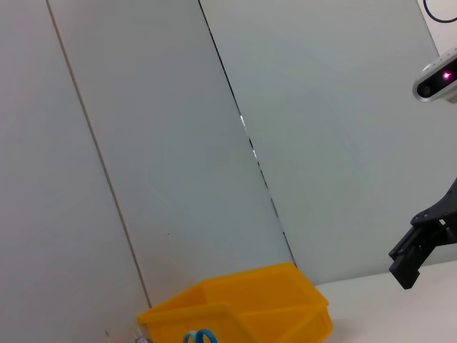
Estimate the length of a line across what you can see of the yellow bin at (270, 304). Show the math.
Real span ≈ 23.1 cm
Opposite edges: (163, 302), (327, 302)
Apparent span = 327 - 163 = 164 px
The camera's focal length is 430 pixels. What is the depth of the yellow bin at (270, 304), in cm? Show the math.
Depth = focal length × real span / apparent span = 430 × 23.1 / 164 = 60.6 cm
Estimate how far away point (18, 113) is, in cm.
57.1
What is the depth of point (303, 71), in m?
0.885
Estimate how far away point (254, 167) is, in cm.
95.4
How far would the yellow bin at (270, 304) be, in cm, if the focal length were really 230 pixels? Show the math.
Depth = focal length × real span / apparent span = 230 × 23.1 / 164 = 32.4 cm
